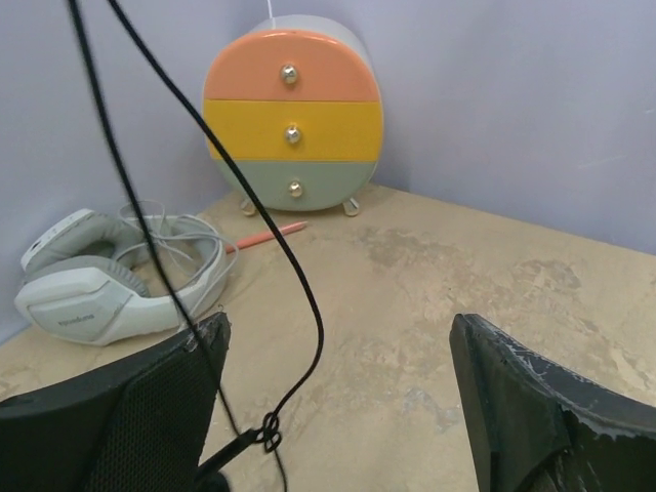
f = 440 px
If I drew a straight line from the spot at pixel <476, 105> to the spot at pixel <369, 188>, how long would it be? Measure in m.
0.210
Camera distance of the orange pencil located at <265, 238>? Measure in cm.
62.3
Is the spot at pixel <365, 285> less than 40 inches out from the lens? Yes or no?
Yes.
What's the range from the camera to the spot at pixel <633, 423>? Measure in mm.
65
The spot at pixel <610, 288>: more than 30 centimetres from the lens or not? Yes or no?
Yes.
